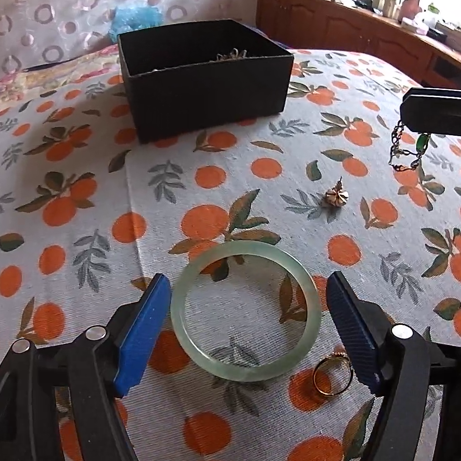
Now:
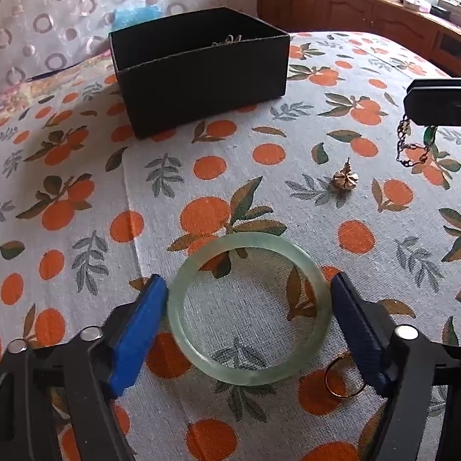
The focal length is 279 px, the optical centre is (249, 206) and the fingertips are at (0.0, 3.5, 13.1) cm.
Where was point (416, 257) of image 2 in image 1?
[398, 271]
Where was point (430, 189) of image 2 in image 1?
[414, 210]
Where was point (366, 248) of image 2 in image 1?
[353, 261]
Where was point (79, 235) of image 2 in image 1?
[81, 233]
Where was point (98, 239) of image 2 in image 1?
[101, 238]
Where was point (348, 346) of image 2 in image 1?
[336, 348]
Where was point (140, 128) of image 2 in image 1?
[145, 134]
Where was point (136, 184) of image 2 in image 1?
[139, 187]
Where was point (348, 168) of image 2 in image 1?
[340, 186]
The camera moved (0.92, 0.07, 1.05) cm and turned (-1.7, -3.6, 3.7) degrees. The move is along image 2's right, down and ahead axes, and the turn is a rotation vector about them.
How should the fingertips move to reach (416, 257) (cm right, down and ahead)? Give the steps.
Match in image 1: (398, 271)
Lens distortion: too large to triangulate
Depth by eye ≈ 13.2 cm
Right of the camera ≈ 9.2 cm
Down from the camera ≈ 2.8 cm
From the fingertips = (right, down, depth) − fingertips = (9.2, 2.8, 13.2) − (0.0, 3.5, 13.1) = (9.2, -0.7, 0.1) cm
Is that point where the fingertips would close? no
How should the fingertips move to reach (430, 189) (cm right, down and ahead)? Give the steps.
Match in image 1: (414, 210)
Lens distortion: too large to triangulate
Depth by eye ≈ 16.2 cm
Right of the camera ≈ 12.4 cm
Down from the camera ≈ -1.1 cm
From the fingertips = (right, down, depth) − fingertips = (12.4, -1.1, 16.2) − (0.0, 3.5, 13.1) = (12.4, -4.6, 3.1) cm
Is that point where the fingertips would close? no
